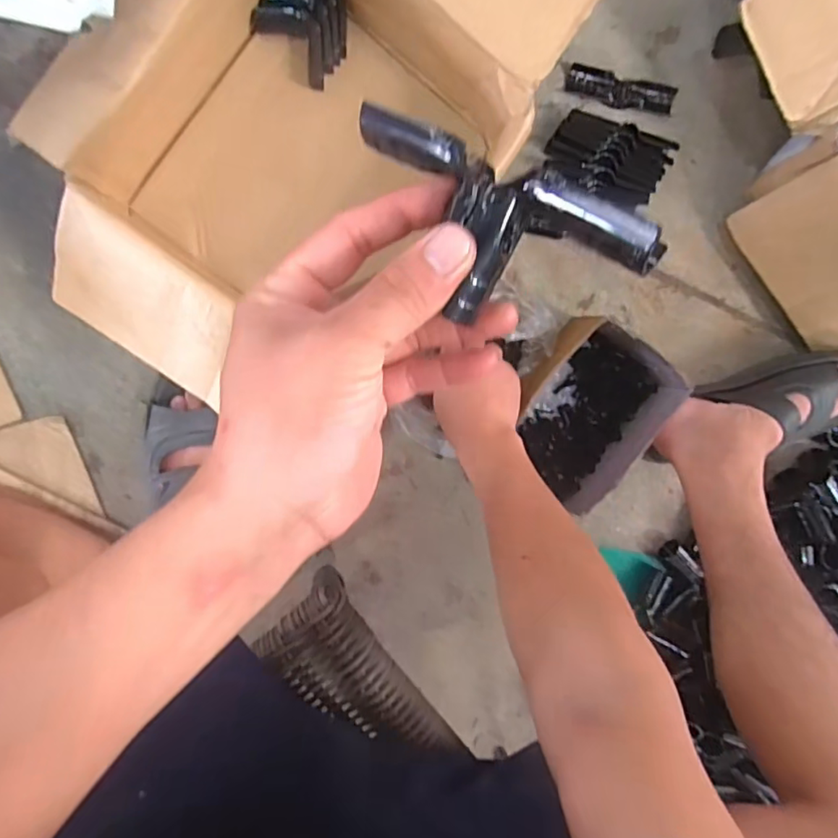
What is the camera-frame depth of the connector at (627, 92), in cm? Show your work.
Opposite edges: (563, 77), (673, 104)
Real size across the view ~ 13.0 cm
Apparent size = sqrt((673 - 563)**2 + (104 - 77)**2) = 113 px
Focal length ~ 570 px
Depth = focal length * real size / apparent size = 570 * 13.0 / 113 = 65.6 cm
